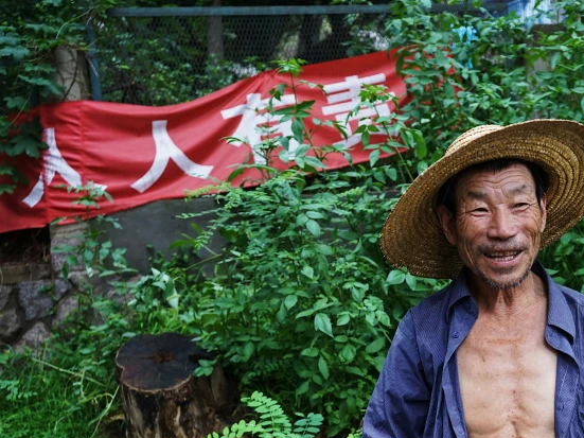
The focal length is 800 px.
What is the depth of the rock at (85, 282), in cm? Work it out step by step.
Edge pixels: (71, 282), (99, 279)
Actual size ≈ 21.7 cm
Size in the image = √((99 - 71)² + (282 - 279)²) = 28 px
Distance = focal length · actual size / size in the image = 800 · 21.7 / 28 = 620.0 cm
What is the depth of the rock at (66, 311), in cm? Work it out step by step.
Edge pixels: (51, 323), (78, 298)
Actual size ≈ 27.6 cm
Size in the image = √((78 - 51)² + (323 - 298)²) = 37 px
Distance = focal length · actual size / size in the image = 800 · 27.6 / 37 = 596.8 cm
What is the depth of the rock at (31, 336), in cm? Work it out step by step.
Edge pixels: (16, 352), (44, 323)
Actual size ≈ 30.3 cm
Size in the image = √((44 - 16)² + (352 - 323)²) = 40 px
Distance = focal length · actual size / size in the image = 800 · 30.3 / 40 = 606.0 cm
